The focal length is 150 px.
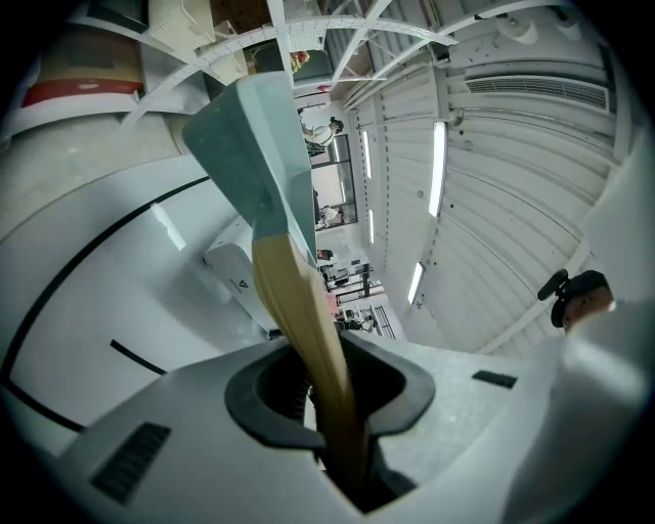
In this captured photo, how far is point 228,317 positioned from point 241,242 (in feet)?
0.458

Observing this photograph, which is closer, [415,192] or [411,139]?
[411,139]

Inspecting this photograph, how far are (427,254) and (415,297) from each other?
3.156 feet

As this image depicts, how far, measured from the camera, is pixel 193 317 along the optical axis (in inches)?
6.27

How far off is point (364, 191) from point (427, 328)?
421.0 centimetres

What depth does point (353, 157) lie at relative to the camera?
4.373 meters

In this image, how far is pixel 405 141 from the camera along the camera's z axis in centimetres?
240.9

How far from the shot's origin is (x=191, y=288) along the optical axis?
0.168 m

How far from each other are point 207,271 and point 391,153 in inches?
164.14

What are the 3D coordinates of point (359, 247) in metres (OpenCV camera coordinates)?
(1.067, -0.413, 5.017)

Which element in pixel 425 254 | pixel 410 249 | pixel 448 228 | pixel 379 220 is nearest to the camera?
pixel 448 228

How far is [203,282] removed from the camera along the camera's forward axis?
0.630 ft

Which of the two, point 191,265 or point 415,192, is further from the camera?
point 415,192

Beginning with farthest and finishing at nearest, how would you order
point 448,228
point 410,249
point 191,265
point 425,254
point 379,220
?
point 379,220, point 410,249, point 425,254, point 448,228, point 191,265

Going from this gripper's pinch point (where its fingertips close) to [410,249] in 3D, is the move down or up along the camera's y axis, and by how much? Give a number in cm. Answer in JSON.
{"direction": "up", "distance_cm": 30.4}

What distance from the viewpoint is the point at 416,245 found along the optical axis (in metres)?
3.182

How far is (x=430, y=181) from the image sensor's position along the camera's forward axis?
7.195ft

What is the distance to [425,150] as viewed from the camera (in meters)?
2.019

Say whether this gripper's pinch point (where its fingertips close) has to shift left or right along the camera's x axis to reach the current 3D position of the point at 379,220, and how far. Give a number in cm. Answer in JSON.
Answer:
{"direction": "right", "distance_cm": 157.0}

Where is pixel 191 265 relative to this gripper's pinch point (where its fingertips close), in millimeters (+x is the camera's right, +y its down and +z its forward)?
(-198, -45, 66)

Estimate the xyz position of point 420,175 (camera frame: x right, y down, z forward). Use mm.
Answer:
(1719, -1563, 2405)

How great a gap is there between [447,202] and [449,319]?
2.106m

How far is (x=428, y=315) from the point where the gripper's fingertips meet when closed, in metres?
3.945

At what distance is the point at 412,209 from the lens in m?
2.964

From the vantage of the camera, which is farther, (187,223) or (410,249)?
(410,249)

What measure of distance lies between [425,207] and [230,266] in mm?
3221

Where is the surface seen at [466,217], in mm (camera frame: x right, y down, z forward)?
(1916, -583, 1670)
